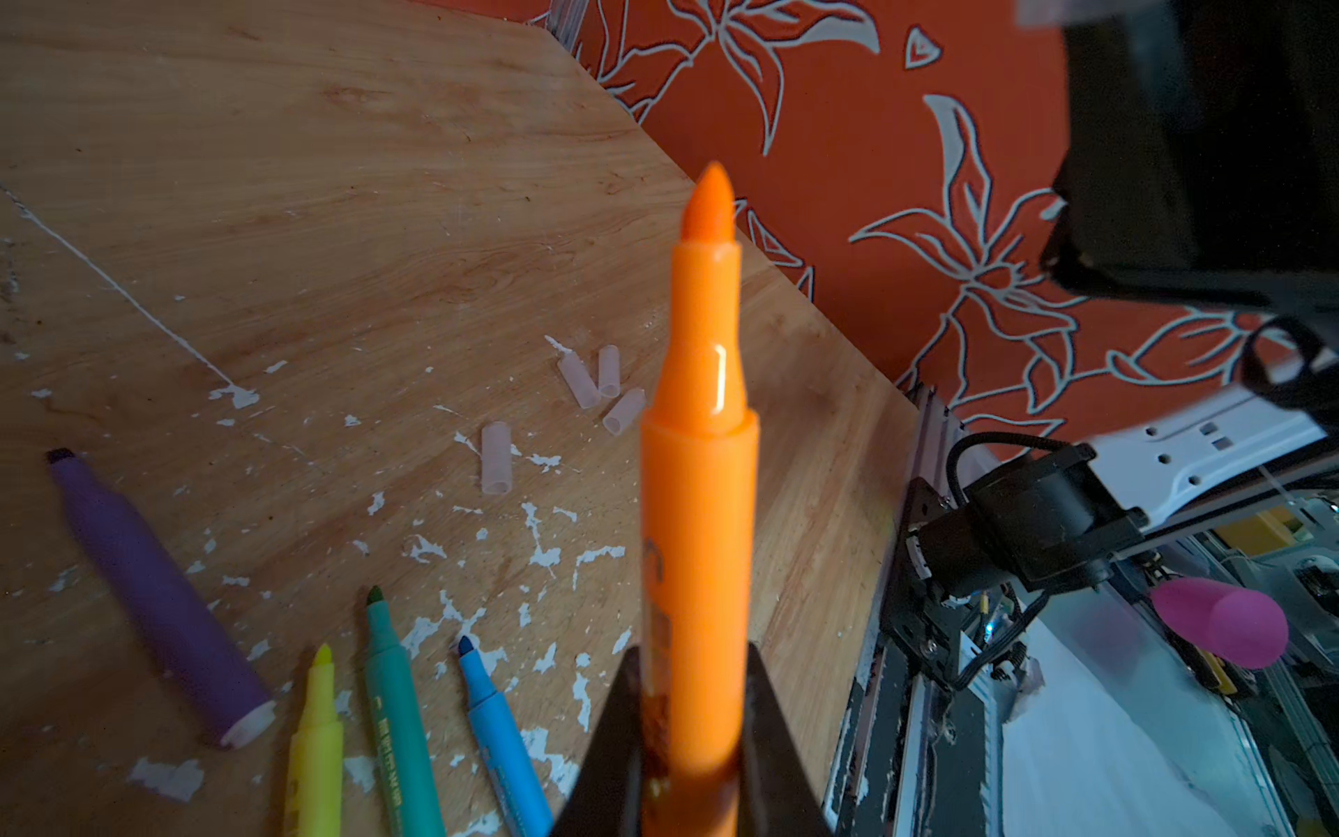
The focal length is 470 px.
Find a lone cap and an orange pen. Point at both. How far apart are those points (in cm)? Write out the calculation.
Lone cap: at (496, 458), depth ≈ 25.8 cm
Orange pen: at (700, 470), depth ≈ 6.0 cm
Difference across the image ≈ 10.4 cm
Depth difference = 25.8 - 6.0 = 19.8 cm
Total distance = sqrt(difference across the image^2 + depth difference^2) = sqrt(10.4^2 + 19.8^2) = 22.4 cm
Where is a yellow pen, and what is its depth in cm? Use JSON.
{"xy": [318, 740], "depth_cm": 16.3}
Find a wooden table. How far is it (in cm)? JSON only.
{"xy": [289, 180], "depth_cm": 29.7}
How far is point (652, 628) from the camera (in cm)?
6.7
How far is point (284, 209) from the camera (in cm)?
28.3
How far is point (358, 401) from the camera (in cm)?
24.4
